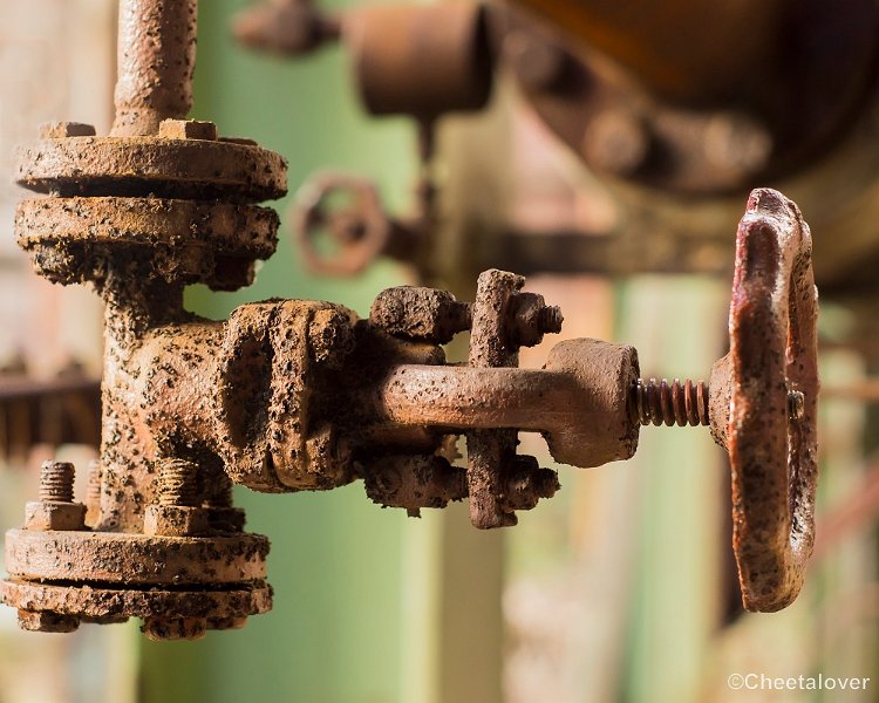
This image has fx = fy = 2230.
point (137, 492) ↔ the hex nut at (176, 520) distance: 41 mm
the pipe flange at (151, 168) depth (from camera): 849 mm
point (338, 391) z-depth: 853 mm
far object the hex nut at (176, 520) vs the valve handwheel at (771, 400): the hex nut
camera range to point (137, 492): 894 mm
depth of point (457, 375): 820 mm
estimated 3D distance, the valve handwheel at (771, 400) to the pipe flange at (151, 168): 259 mm
